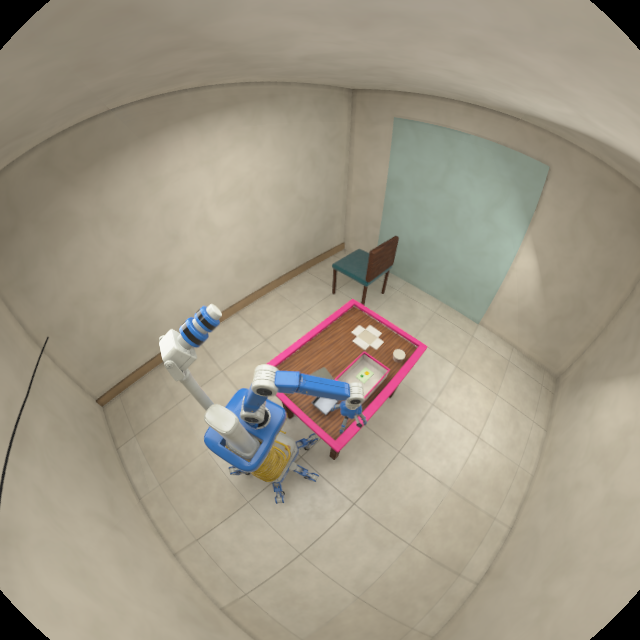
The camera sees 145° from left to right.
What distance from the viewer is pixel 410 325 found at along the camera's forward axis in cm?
292.9

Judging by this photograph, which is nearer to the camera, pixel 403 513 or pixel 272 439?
pixel 272 439

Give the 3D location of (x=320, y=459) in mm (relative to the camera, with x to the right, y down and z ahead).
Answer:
(4, 1167, 1892)

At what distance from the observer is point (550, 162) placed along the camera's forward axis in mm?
1314

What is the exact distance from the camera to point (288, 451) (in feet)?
5.388

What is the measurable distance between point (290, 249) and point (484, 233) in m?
2.411

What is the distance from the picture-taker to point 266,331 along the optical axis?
112.17 inches

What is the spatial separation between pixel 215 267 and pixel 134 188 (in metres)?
1.229

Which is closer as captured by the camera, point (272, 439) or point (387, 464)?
point (272, 439)

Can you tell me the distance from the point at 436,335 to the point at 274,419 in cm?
232.8

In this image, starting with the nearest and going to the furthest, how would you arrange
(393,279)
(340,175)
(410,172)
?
(410,172), (340,175), (393,279)

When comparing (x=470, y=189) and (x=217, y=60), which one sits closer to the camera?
(x=217, y=60)

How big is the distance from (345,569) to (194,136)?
11.977 feet

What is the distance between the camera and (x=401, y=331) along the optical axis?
1876 mm

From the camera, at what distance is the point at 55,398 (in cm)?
117.6

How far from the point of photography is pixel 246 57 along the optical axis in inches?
29.55

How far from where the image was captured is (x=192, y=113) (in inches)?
54.51

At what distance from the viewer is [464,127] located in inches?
68.95

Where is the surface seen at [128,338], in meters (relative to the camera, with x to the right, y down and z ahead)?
(-1.949, 0.188, 2.050)

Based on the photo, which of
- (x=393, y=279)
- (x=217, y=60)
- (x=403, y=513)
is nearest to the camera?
(x=217, y=60)

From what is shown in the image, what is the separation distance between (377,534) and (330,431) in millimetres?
1086

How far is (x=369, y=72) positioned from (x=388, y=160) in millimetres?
1533

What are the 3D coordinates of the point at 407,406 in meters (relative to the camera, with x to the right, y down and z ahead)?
(0.837, 0.827, 2.218)
